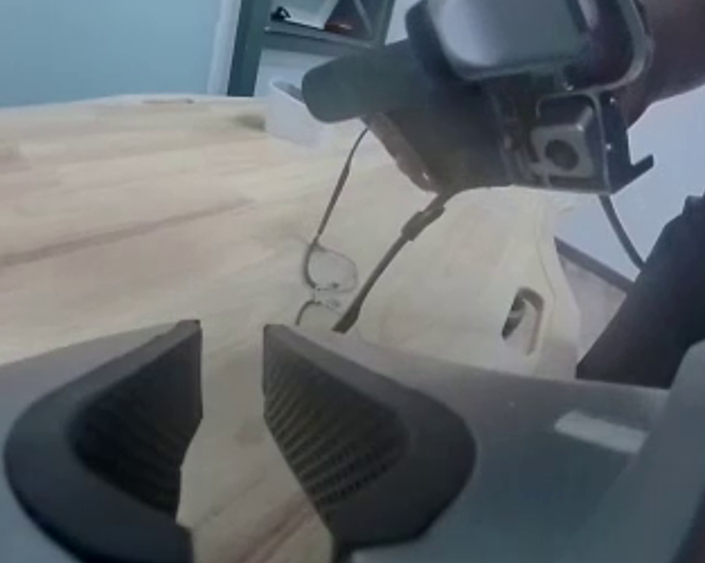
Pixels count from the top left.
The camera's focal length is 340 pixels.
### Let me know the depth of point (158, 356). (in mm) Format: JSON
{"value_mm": 92}

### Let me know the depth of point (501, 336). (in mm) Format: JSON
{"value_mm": 330}

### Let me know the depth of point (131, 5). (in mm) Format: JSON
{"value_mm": 607}

